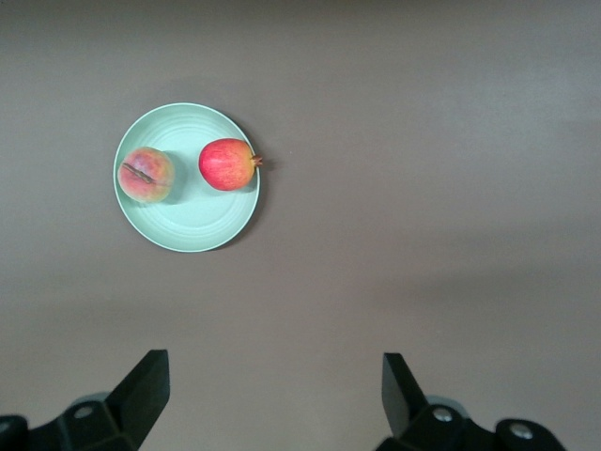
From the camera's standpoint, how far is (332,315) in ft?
1.980

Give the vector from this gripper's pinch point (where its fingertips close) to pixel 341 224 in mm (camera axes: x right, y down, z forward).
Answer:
(72, -64, 417)

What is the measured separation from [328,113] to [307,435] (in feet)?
1.806

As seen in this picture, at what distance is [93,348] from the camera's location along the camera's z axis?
628 millimetres

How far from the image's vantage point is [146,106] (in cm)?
56.5

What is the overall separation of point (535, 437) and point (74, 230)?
2.201ft

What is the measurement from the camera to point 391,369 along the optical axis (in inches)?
5.17

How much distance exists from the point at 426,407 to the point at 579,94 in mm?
625

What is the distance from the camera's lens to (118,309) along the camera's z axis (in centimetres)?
61.6

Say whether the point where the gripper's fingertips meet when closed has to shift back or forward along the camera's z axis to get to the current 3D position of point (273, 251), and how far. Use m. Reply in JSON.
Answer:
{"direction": "forward", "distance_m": 0.427}

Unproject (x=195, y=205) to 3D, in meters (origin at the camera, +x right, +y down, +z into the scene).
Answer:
(-0.171, -0.035, 0.580)

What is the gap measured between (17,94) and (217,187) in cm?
36.5

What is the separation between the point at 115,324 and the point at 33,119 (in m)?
0.358

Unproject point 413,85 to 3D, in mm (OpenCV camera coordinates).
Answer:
(167, -213, 546)

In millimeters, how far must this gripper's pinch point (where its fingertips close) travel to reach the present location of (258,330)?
467

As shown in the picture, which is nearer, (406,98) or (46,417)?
(406,98)

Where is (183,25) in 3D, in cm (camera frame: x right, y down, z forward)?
(-18.0, -30.4, 54.5)

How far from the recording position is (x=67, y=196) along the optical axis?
0.590 meters

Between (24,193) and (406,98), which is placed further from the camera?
(24,193)

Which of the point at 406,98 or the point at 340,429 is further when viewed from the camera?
the point at 340,429

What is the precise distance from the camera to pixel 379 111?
1.814ft

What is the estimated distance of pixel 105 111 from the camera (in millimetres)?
568

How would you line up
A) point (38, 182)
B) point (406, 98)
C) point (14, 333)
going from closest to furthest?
1. point (406, 98)
2. point (38, 182)
3. point (14, 333)

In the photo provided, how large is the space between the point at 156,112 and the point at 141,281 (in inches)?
10.86

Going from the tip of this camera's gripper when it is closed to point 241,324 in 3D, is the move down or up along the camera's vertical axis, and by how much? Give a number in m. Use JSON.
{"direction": "down", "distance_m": 0.105}

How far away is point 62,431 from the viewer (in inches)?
3.83

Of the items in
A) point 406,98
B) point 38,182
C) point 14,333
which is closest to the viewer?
point 406,98
